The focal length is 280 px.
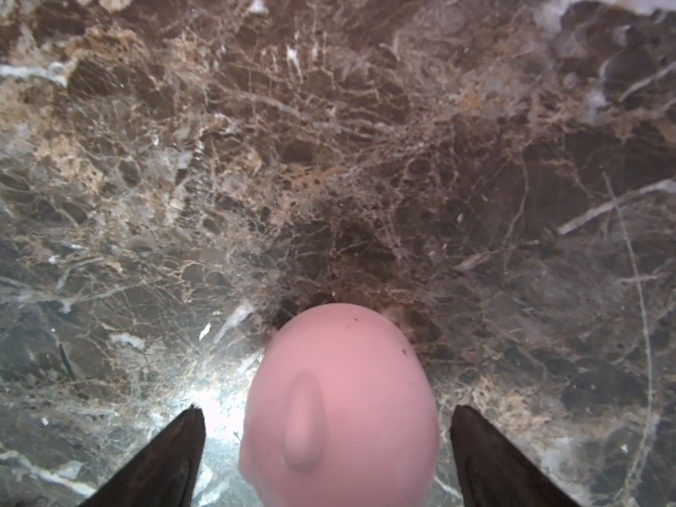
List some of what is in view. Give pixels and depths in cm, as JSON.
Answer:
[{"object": "pink eared dome cap", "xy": [338, 408], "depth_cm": 7.1}]

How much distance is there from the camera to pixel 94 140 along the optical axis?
0.113m

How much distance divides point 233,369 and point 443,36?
148mm

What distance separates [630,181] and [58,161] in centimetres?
22.7

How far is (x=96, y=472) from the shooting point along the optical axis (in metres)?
0.124

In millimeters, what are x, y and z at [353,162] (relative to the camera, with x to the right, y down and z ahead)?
(6, -33, 113)

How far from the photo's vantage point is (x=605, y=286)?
0.115 m

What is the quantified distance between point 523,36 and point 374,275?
0.098 metres

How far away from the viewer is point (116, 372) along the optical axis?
12.0cm

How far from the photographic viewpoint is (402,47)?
4.32 inches

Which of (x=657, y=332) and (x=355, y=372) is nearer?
(x=355, y=372)

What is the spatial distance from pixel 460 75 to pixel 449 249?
0.200ft

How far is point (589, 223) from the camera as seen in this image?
11.4 cm

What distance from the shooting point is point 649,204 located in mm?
113

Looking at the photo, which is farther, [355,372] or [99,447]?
[99,447]

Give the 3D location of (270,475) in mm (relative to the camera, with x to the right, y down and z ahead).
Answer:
(-18, 54, 72)

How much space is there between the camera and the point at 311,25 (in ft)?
0.359
